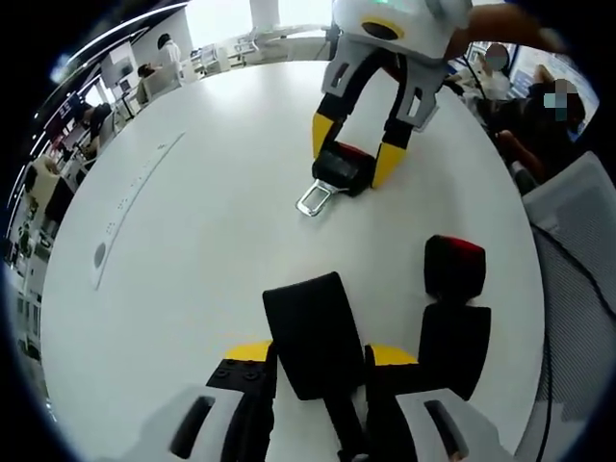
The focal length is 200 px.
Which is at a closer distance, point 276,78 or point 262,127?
point 262,127

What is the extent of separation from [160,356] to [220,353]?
7.0 centimetres

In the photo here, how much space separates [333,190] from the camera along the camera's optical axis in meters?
0.178

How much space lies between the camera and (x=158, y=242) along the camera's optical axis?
0.564ft

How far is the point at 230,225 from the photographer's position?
0.578ft

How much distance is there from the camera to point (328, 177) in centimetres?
17.5

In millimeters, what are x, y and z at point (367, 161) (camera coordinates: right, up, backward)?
(45, 79, -171)

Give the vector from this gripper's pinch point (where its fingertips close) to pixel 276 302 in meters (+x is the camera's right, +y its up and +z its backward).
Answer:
(-0.028, 0.025, -0.003)

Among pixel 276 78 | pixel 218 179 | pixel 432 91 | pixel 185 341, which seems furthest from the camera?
pixel 276 78

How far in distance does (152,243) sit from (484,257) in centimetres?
32.4

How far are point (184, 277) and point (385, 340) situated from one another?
17.8 centimetres

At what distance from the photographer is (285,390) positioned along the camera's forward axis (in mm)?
119

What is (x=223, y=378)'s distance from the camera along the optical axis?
63 mm

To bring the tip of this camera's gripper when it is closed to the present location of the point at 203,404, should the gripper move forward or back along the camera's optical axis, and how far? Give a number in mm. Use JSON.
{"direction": "back", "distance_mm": 69}

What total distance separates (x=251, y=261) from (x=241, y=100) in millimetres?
338

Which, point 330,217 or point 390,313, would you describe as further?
point 330,217

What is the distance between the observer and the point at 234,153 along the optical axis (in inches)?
8.72

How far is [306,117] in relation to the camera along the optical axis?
24.9 centimetres

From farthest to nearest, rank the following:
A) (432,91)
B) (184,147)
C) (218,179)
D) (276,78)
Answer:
(276,78)
(184,147)
(218,179)
(432,91)

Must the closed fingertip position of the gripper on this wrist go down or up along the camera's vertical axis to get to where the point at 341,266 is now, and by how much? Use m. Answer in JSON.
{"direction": "up", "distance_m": 0.044}

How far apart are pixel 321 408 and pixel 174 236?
0.681 ft

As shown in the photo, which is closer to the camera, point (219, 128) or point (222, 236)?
point (222, 236)

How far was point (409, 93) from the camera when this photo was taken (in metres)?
0.116

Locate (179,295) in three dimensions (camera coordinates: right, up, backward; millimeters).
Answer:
(-124, -43, -149)

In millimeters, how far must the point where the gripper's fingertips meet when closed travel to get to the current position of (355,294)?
47

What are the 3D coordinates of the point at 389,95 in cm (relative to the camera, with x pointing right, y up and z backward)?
(13.7, 29.1, -29.4)

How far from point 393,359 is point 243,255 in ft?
0.446
